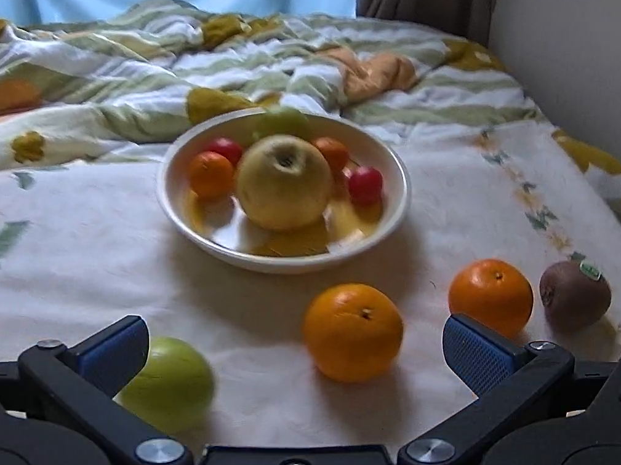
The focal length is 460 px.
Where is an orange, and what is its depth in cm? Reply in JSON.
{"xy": [352, 331], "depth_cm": 23.7}
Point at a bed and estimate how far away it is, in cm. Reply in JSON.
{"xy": [80, 241], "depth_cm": 33.1}
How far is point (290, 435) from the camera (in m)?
0.231
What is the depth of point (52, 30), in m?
1.151
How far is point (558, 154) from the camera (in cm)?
43.8
